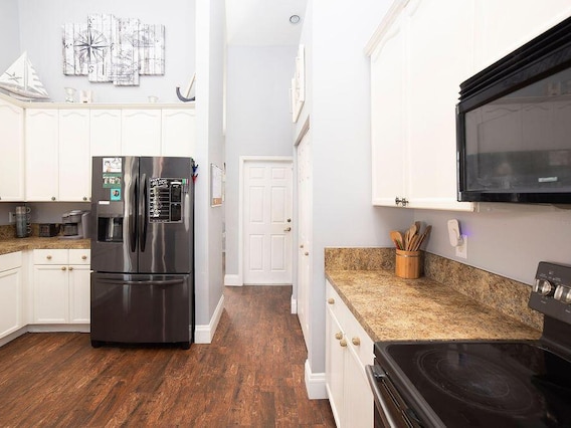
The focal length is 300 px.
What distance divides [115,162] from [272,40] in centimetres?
337

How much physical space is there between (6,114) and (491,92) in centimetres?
402

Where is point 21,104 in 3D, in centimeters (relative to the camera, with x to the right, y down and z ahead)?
(-282, -116, 310)

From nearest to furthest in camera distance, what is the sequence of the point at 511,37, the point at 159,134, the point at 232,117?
the point at 511,37, the point at 159,134, the point at 232,117

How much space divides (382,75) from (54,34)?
4.00 metres

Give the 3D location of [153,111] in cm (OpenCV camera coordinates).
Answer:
(-144, -112, 321)

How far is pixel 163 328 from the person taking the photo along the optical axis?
2.71 metres

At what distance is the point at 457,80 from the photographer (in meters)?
1.09

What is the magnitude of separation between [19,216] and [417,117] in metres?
4.07

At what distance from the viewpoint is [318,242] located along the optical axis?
1.99 metres

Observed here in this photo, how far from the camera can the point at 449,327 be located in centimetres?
111

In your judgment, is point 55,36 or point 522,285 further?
point 55,36

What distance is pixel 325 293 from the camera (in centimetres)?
201

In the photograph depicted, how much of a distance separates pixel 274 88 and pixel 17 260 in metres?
4.06

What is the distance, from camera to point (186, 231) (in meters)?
2.73

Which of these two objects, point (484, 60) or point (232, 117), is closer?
point (484, 60)

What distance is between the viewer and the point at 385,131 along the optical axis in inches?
67.8

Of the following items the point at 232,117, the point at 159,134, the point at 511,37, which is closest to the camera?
the point at 511,37

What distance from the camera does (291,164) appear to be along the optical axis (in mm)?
5051

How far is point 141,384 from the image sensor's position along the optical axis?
2.22 meters

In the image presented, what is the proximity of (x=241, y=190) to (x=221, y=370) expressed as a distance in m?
3.01

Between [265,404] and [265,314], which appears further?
[265,314]

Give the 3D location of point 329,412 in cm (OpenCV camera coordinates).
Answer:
(28, 129, 198)
